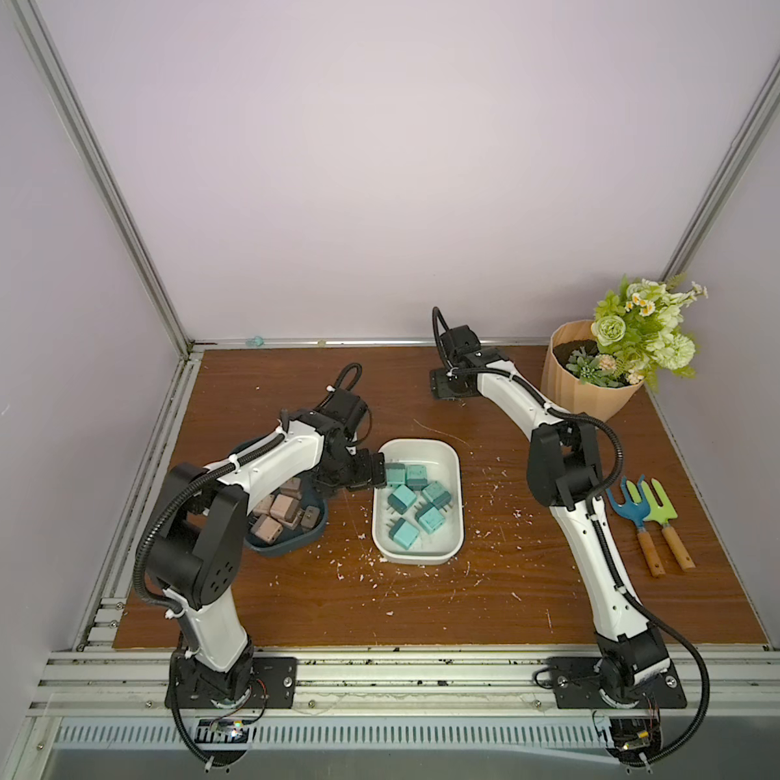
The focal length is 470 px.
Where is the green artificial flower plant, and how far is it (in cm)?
(637, 337), 86.3 cm
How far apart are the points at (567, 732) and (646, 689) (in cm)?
13.5
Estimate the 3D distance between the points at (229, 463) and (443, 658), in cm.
51.9
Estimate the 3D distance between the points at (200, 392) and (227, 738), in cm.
70.5
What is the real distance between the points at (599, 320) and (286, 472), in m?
0.646
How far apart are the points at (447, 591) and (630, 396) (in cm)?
53.5
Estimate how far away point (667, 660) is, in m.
0.657
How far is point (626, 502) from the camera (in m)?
0.941
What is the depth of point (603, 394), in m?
0.925
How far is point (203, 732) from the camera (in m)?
0.736
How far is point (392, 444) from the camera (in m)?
0.958
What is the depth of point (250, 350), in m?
1.249
